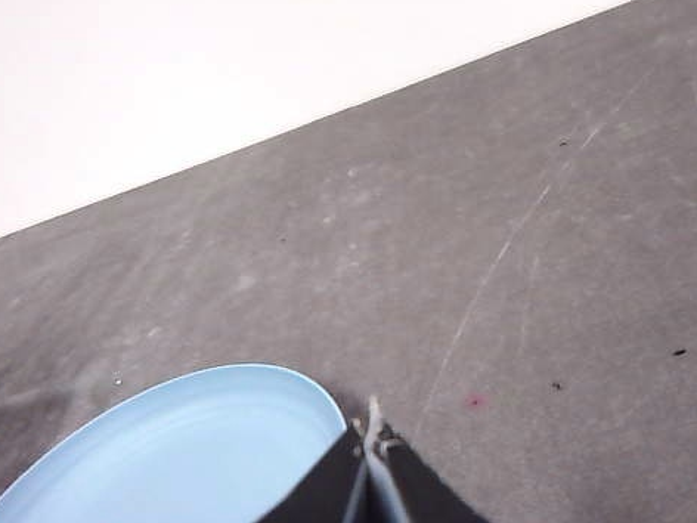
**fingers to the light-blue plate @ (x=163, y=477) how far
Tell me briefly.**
231 millimeters, roughly.

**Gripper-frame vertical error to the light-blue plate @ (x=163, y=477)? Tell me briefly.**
It's 126 millimeters down.

